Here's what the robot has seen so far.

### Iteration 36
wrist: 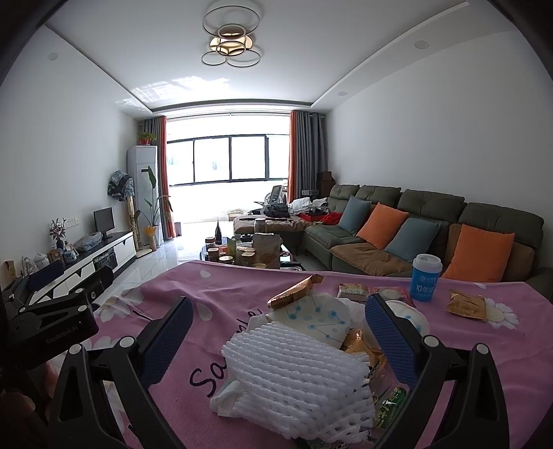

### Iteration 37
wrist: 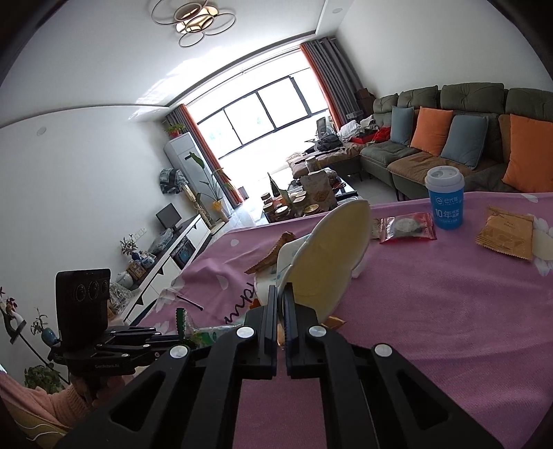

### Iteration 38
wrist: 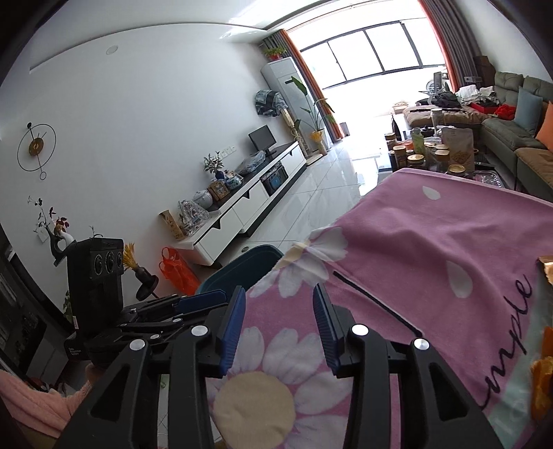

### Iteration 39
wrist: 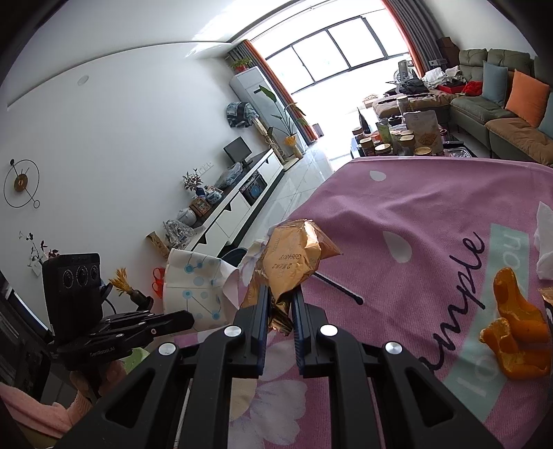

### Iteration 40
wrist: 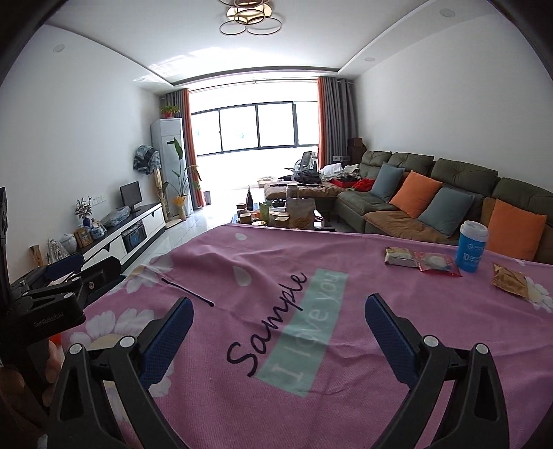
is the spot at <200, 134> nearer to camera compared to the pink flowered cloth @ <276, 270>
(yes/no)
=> no
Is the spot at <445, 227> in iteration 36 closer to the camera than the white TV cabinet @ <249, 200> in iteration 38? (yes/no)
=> yes
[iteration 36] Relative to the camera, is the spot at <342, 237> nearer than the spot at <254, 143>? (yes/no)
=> yes
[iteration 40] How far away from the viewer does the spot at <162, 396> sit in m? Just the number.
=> 0.12
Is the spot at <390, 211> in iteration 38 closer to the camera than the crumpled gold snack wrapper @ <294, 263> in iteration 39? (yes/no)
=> no
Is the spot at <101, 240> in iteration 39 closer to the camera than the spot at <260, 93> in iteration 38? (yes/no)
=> yes
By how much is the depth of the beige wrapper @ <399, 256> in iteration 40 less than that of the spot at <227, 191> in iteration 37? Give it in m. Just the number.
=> 3.46
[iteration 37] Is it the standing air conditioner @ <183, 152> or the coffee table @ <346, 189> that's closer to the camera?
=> coffee table
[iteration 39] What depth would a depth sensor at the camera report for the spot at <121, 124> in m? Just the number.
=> 1.44
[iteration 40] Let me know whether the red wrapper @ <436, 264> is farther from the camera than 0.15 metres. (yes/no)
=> yes
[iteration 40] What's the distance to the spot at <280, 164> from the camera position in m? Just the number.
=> 4.59
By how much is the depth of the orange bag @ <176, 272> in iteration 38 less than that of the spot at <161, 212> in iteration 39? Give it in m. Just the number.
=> 0.26
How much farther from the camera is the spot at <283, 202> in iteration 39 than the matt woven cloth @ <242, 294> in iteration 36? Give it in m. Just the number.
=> 1.85
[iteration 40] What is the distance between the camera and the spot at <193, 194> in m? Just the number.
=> 3.50
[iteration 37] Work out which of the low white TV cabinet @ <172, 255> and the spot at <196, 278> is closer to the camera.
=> spot at <196, 278>
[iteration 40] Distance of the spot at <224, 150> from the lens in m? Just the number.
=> 4.30
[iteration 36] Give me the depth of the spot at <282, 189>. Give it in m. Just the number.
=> 3.83
